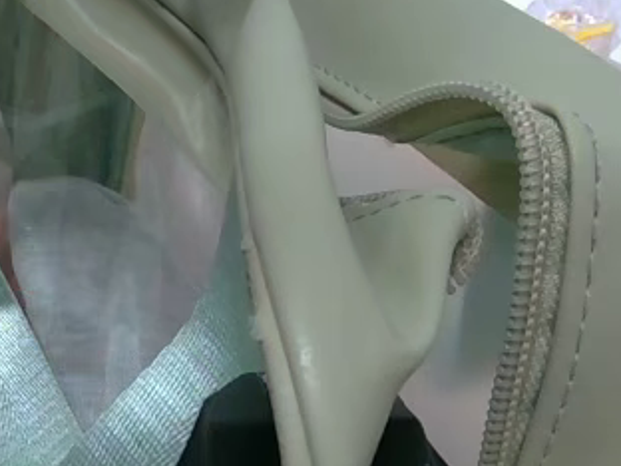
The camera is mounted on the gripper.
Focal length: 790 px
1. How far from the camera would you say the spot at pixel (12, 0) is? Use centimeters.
approximately 16.7 cm
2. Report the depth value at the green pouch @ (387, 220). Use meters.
approximately 0.091 m
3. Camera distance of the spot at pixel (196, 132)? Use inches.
approximately 4.5 in
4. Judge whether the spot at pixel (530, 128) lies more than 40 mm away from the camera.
yes
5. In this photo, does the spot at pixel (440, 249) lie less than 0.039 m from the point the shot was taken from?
no
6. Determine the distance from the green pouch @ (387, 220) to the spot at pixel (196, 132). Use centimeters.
approximately 3.6 cm
